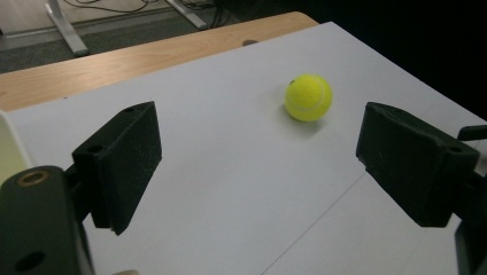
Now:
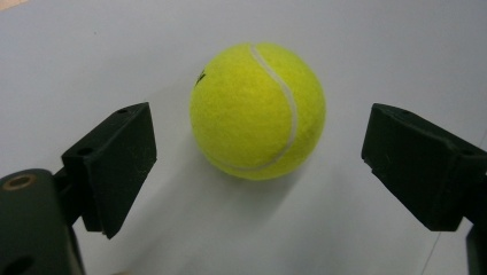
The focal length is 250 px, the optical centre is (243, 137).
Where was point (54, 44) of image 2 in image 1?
[224, 71]
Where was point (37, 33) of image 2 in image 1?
[217, 66]
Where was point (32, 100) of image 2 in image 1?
[220, 88]
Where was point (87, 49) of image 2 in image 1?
[236, 74]
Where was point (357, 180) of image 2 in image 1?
[345, 136]
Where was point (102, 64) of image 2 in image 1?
[242, 80]
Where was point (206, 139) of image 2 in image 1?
[294, 99]
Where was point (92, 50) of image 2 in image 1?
[238, 75]
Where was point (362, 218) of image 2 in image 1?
[346, 147]
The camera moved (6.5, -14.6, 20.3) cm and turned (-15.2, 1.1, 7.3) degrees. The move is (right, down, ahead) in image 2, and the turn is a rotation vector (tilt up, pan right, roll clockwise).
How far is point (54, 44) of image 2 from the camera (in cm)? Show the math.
In image 1: (224, 71)
Lens distortion: small
With the camera's turn undone = (224, 71) rotated by (15.2, -1.1, -7.3) degrees = (203, -3)
Shift in x = 203 − 54 = 149 px
Pixels from centre = 203 − 243 = -40 px
Depth = (focal length × move right − pixels from centre × move ahead) ÷ shift = (250 × 6.5 − (-40) × 20.3) ÷ 149 = (1625 − (-812)) ÷ 149 = 2437 ÷ 149 = 16.4 cm
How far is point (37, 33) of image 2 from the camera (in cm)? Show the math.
In image 1: (217, 66)
Lens distortion: small
With the camera's turn undone = (217, 66) rotated by (15.2, -1.1, -7.3) degrees = (194, -9)
Shift in x = 194 − 37 = 157 px
Pixels from centre = 194 − 243 = -49 px
Depth = (focal length × move right − pixels from centre × move ahead) ÷ shift = (250 × 6.5 − (-49) × 20.3) ÷ 157 = (1625 − (-994.7)) ÷ 157 = 2619.7 ÷ 157 = 16.7 cm
